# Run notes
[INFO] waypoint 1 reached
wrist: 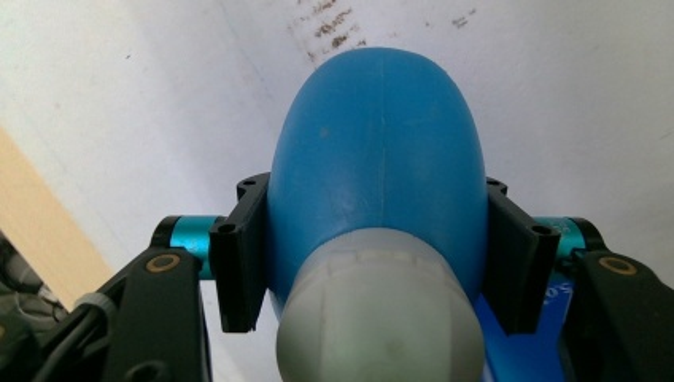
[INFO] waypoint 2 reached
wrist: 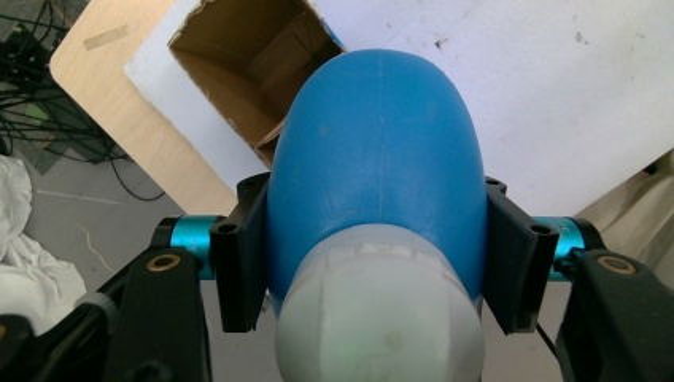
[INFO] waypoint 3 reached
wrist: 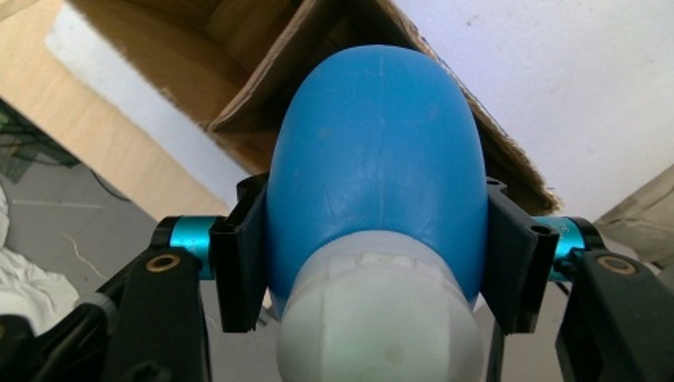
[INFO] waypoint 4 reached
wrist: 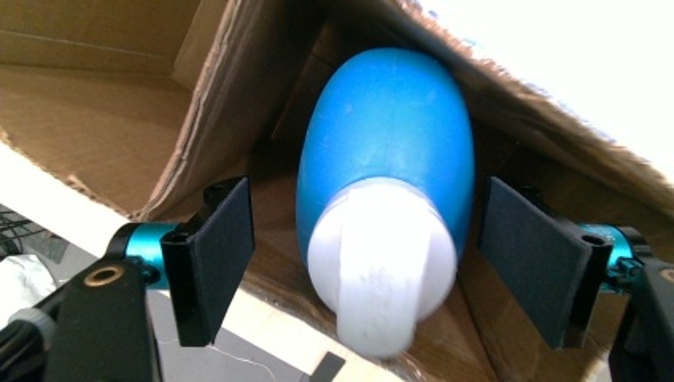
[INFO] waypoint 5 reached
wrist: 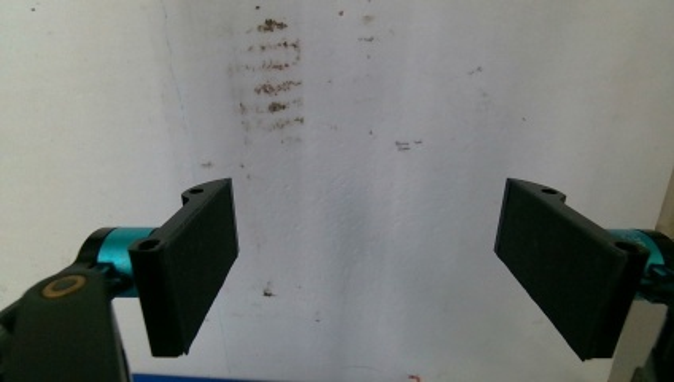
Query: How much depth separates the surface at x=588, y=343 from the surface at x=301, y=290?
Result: 17.9 cm
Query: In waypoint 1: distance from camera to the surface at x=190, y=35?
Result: 23.6 cm
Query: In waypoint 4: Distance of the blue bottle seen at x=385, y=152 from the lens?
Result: 8.9 cm
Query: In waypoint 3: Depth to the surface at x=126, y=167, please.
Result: 38.1 cm
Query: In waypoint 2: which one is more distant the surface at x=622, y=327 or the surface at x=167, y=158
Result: The surface at x=167, y=158
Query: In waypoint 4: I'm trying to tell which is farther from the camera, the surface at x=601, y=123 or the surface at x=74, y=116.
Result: The surface at x=601, y=123
